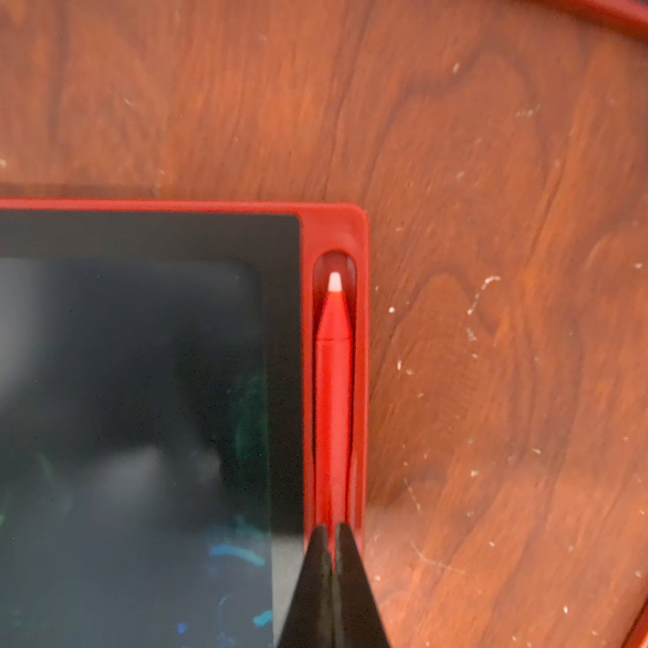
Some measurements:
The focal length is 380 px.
Tell me the horizontal and vertical moves to align the end effector with the tablet at pixel 61,358. Give it in mm. Don't use digits. Answer: left: sixty-five millimetres / up: forty-four millimetres
vertical gripper-frame offset to the red stylus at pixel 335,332? Give it in mm. Don't use digits. Answer: up: fifty-one millimetres
How much approach distance remains between the fingertips and the red stylus? Give it in mm. Don't use digits. Answer: thirteen millimetres
Distance the end effector must still advance to come level with the tablet at pixel 61,358? Give it in mm. Don't use digits. Answer: thirteen millimetres
